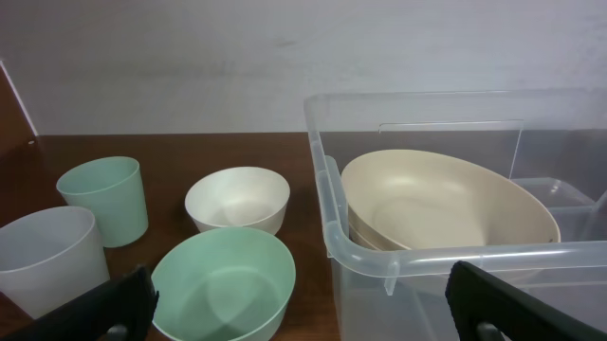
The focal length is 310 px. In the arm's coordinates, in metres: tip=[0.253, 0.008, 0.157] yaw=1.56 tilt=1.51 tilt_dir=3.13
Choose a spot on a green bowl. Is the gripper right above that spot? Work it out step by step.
Green bowl: at (224, 276)
Where the gripper would land: below the image
Gap right in the image ≈ -0.081 m
Gap up in the image ≈ 0.147 m
Image right, in the arm's axes = (cos(yaw), sin(yaw)) = (cos(1.56), sin(1.56)) = (0.011, 1.000)
Image up, in the arm's axes = (-sin(yaw), cos(yaw)) = (-1.000, 0.011)
Move = gap right × image right + gap up × image up = -0.081 × (0.011, 1.000) + 0.147 × (-1.000, 0.011) = (-0.148, -0.079) m
New position = tip + move = (0.253, 0.008) + (-0.148, -0.079) = (0.105, -0.071) m
Distance to move = √((-0.148)² + (-0.079)²) = 0.168 m
Lined up (within 0.02 m)? 0.168 ≥ 0.02, so no
